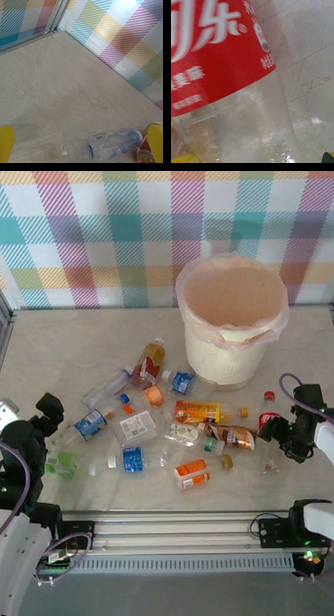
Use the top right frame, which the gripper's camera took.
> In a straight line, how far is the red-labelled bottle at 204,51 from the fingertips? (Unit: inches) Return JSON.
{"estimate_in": 2.5}
